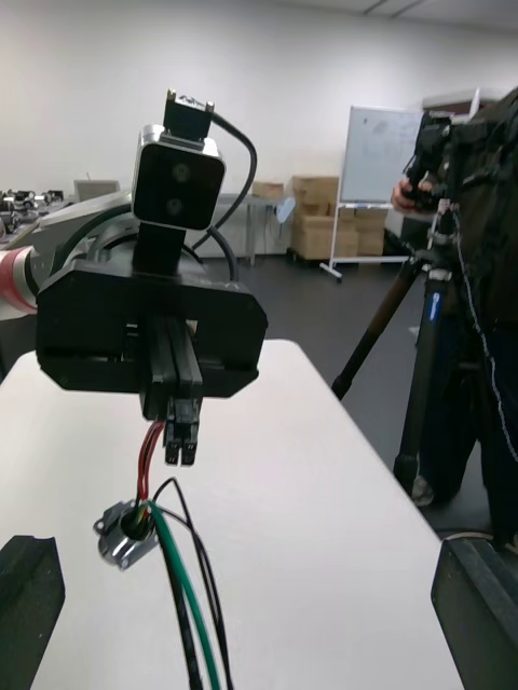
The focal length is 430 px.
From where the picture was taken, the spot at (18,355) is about 105.7in away.
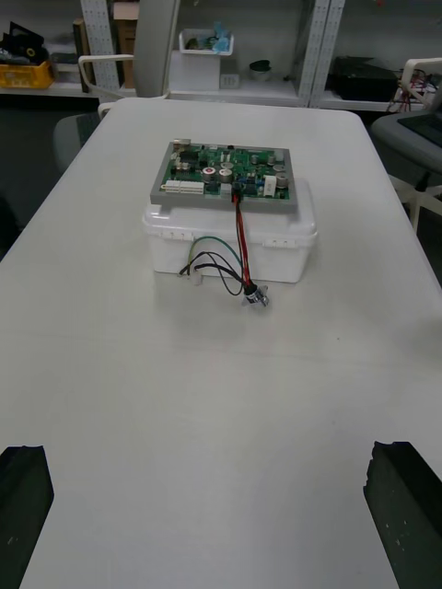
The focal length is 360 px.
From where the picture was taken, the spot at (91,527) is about 13.5in away.
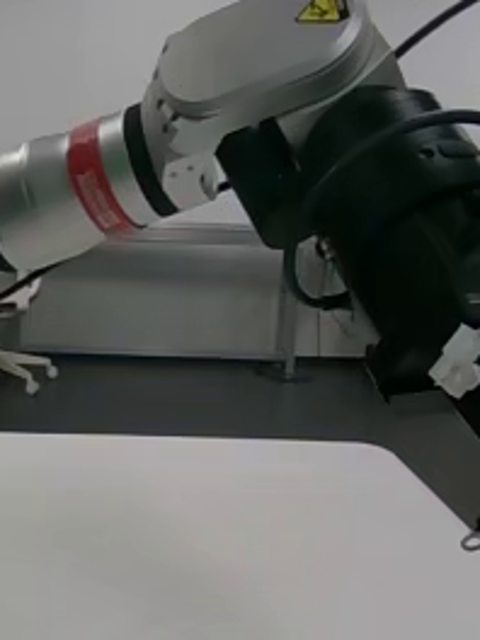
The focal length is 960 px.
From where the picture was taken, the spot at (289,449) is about 51.2in away.
